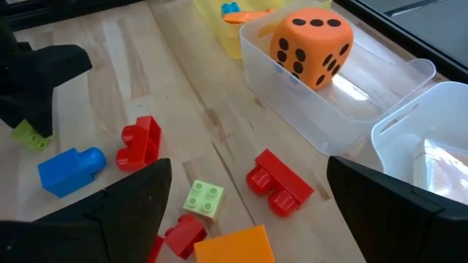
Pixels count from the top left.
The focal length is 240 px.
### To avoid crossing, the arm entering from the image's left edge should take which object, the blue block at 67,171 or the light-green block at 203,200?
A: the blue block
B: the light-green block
A

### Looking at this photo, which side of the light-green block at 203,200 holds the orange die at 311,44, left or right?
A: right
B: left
A

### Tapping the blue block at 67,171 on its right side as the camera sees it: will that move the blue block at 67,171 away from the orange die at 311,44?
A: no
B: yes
B

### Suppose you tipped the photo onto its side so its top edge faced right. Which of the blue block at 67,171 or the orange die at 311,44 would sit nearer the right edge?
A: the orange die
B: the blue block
A

